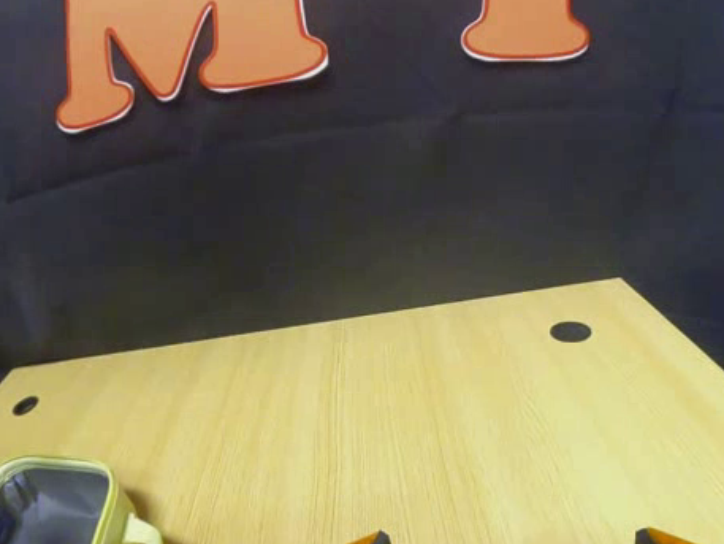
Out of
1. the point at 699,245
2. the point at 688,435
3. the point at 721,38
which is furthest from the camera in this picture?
the point at 699,245

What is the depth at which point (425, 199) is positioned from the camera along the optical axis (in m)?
0.65

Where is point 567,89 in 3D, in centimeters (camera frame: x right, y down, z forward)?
(24.4, -27.0, 57.0)

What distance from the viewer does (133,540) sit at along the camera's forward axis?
35.0 centimetres

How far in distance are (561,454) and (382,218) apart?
39.9cm

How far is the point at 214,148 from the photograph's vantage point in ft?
1.97

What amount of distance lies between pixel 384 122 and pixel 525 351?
0.36 metres

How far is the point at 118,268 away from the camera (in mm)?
681

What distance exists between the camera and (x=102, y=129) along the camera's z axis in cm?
57.5

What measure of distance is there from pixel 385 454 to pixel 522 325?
285 mm

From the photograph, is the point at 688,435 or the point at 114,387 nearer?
the point at 688,435

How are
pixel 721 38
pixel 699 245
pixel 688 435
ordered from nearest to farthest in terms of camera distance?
pixel 688 435
pixel 721 38
pixel 699 245

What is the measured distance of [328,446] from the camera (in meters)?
0.48

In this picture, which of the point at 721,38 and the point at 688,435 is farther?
the point at 721,38

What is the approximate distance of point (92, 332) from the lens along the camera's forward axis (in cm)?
73.6

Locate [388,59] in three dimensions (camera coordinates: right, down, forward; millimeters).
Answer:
(17, -283, 553)

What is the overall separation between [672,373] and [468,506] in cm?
29.2

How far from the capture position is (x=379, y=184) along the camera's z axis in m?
0.64

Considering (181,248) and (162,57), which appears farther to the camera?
(181,248)

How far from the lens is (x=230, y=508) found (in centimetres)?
41.9

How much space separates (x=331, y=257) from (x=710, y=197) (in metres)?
0.57

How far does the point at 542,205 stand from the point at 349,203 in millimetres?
260

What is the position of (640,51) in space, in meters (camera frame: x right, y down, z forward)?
(0.337, -0.343, 0.536)
